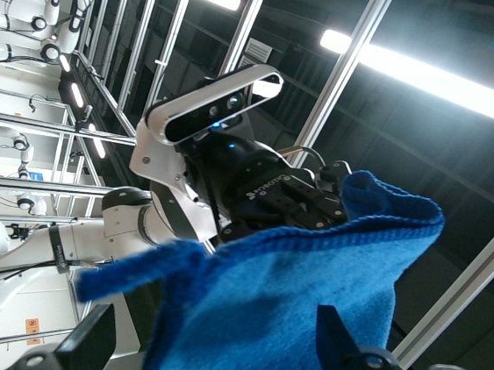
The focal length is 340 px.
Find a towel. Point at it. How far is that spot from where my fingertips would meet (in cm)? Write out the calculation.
Where the fingertips would meet: at (216, 325), depth ≈ 16.4 cm
Towel: at (279, 316), depth ≈ 14.0 cm
Ahead = object depth - fingertip depth = 14.0 - 16.4 = -2.4 cm
Right of the fingertips ≈ 2.7 cm
Down from the fingertips ≈ -1.3 cm
Total distance = sqrt(ahead^2 + right^2 + down^2) = sqrt((-2.4)^2 + 2.7^2 + (-1.3)^2) = 3.8 cm
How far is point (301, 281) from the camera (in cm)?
13.4
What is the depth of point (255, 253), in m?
0.12
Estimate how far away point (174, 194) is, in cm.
33.3
